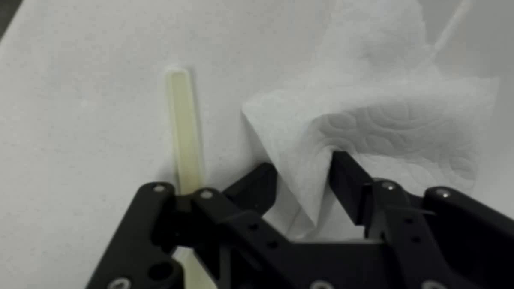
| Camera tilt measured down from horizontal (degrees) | 60 |
